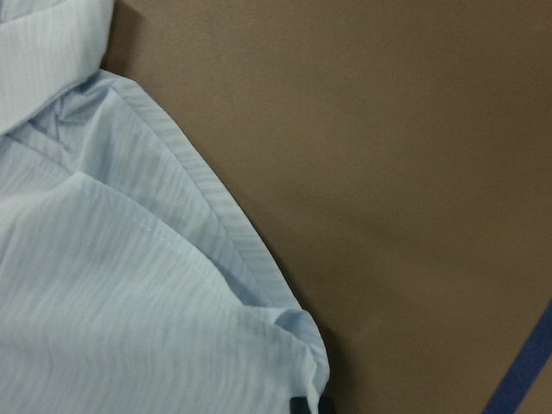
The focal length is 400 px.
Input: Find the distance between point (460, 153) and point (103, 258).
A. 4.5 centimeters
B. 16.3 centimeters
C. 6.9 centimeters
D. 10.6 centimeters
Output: B
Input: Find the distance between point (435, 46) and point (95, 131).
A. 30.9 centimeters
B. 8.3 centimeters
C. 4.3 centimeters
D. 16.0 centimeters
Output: D
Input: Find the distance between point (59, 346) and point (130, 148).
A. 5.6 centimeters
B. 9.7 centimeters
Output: B
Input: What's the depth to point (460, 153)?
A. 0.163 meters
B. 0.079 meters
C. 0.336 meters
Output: A
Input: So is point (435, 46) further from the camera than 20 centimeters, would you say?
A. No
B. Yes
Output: A
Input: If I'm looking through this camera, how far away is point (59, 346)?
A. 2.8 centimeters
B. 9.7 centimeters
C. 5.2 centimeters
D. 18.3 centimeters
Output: D
